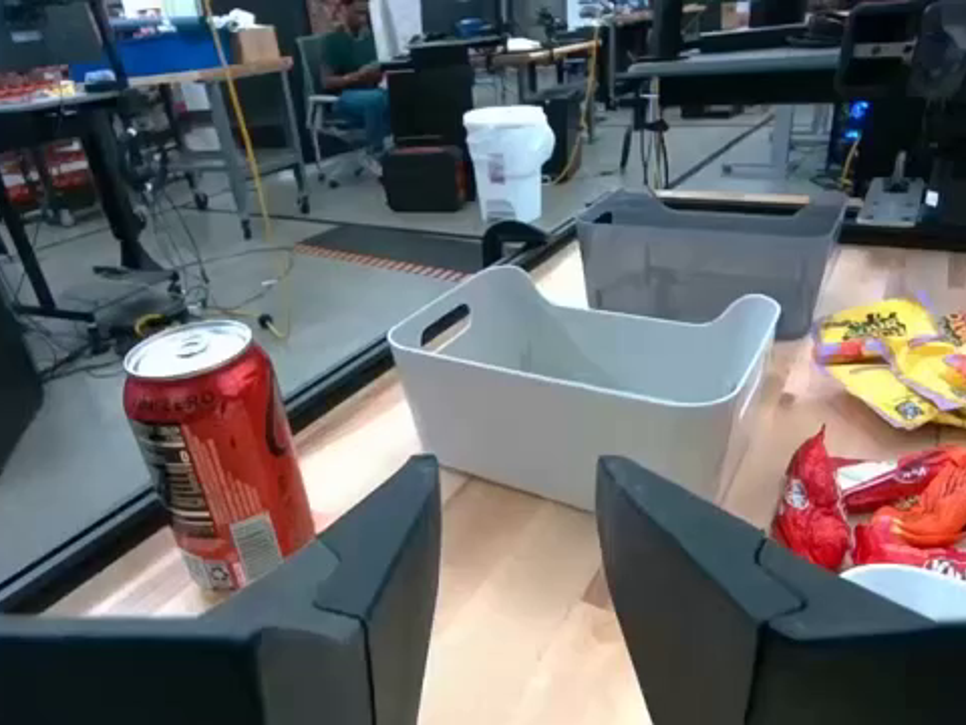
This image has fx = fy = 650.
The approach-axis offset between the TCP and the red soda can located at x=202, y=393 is 15 cm.
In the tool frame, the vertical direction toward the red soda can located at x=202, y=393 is down.
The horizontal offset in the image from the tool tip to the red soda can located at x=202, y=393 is 12 cm left.
